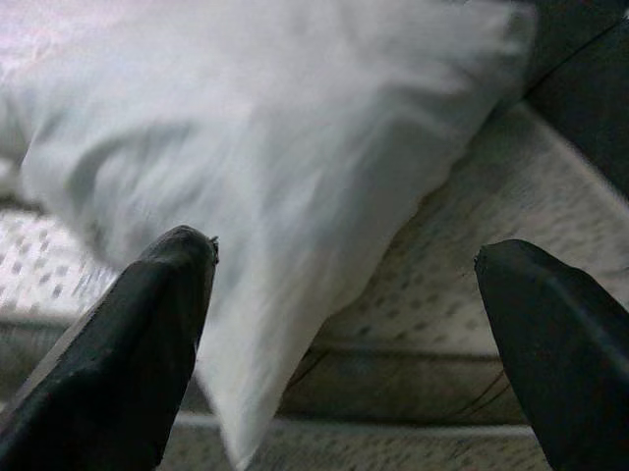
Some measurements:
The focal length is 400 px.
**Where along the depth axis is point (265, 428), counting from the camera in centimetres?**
19.0

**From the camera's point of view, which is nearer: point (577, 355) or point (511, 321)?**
point (577, 355)

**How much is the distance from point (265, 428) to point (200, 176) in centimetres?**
12.9

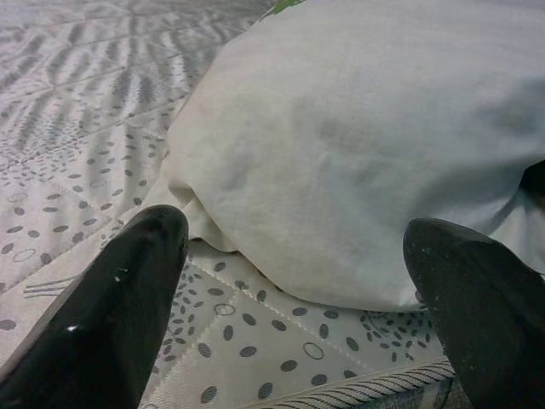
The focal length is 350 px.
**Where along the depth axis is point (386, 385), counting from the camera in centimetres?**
18.3

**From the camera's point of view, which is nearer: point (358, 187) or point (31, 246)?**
point (358, 187)

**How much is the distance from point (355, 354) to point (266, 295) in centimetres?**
6.0

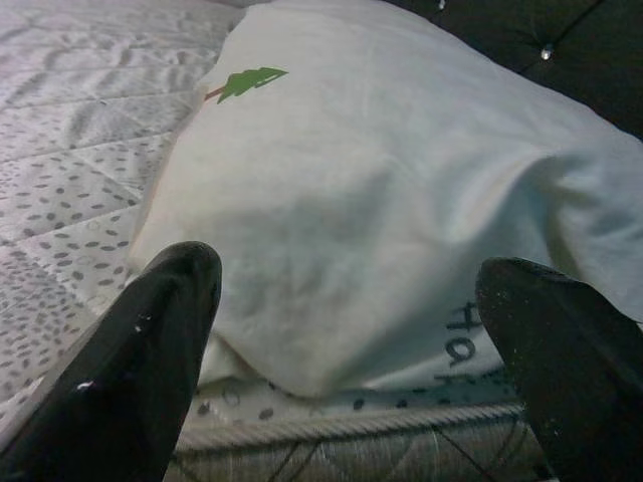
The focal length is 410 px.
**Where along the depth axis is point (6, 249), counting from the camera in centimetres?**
26.2

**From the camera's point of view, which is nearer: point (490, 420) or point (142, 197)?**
point (490, 420)

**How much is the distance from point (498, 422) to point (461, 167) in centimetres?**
15.9

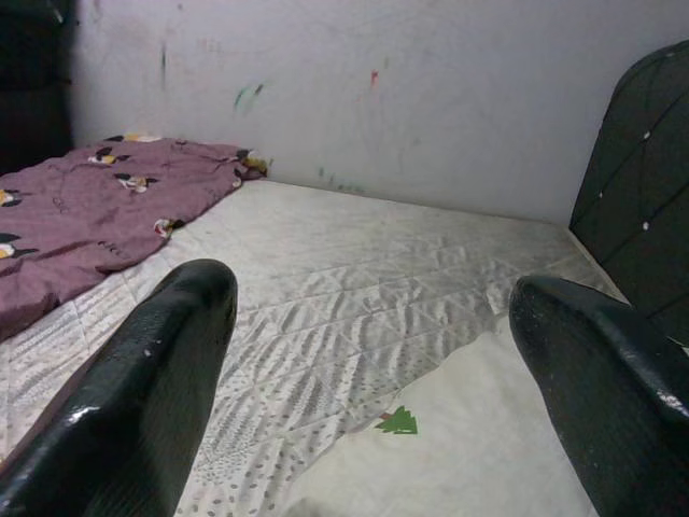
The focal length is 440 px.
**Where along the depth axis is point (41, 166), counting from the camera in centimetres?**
135.7

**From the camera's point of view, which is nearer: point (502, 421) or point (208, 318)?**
point (208, 318)

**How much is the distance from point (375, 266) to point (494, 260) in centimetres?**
34.4

